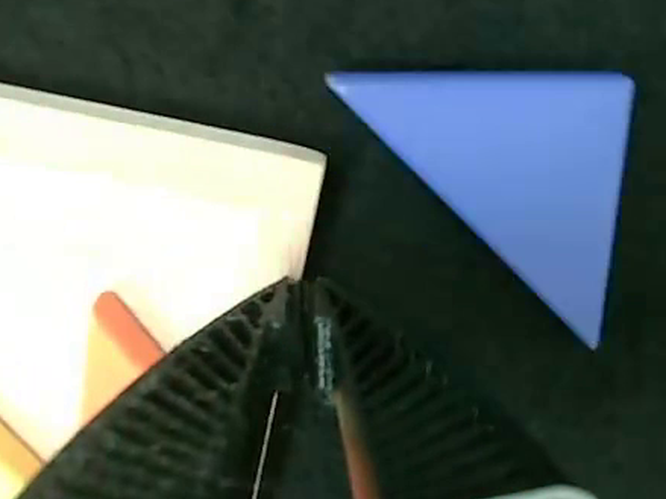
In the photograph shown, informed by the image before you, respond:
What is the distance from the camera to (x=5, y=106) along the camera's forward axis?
4.73 inches

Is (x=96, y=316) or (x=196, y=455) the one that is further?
(x=96, y=316)

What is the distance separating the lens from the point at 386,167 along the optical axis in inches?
4.86

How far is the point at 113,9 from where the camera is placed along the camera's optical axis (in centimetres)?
11.4

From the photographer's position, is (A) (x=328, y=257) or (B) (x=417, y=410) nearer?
(B) (x=417, y=410)

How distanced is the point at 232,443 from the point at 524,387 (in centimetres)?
7.0

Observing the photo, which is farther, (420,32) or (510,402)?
(510,402)

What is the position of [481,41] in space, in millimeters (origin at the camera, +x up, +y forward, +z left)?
(35, 114, -25)

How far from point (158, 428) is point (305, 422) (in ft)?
0.183

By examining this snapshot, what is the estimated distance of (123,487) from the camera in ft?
0.280

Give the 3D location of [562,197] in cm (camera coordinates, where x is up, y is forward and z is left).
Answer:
(0.9, 11.9, -4.0)

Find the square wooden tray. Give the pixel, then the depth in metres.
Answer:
(97, 123), 0.121 metres

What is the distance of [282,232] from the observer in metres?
0.128

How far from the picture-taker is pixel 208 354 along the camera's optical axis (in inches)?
4.30

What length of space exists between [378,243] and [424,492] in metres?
0.055

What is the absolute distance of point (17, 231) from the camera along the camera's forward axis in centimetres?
13.0

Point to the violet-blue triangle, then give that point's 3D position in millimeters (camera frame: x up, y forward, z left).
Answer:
(515, 175), at (13, 118, -32)

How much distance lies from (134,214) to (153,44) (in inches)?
1.23

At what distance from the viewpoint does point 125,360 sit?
13.7 cm
